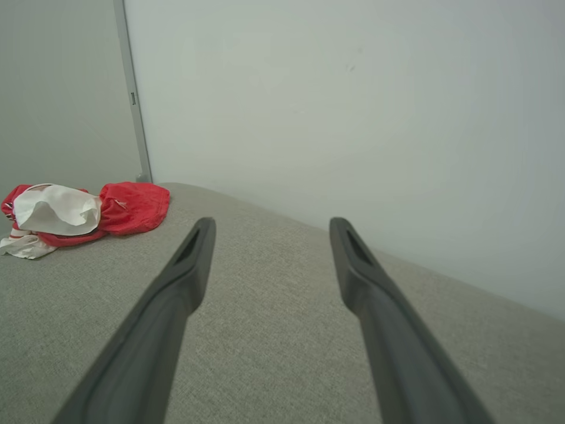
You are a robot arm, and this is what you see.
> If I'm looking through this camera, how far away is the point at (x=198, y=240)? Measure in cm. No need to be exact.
Roughly 9 cm from the viewpoint.
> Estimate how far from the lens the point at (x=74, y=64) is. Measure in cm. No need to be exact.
74 cm.
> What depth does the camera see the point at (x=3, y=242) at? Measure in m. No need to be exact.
Its depth is about 0.38 m.
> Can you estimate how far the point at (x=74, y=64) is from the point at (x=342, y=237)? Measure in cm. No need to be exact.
They're about 97 cm apart.
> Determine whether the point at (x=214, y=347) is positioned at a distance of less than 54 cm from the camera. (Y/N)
Y
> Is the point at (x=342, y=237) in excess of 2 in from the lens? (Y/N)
Y
